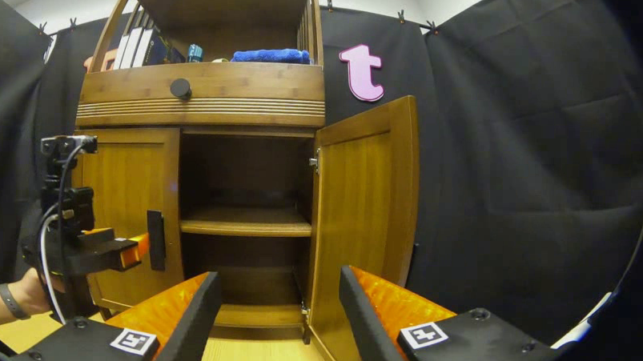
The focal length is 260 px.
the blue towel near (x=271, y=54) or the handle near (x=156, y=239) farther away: The blue towel
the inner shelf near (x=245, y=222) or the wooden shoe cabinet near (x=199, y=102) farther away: The inner shelf
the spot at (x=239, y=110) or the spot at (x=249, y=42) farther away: The spot at (x=249, y=42)
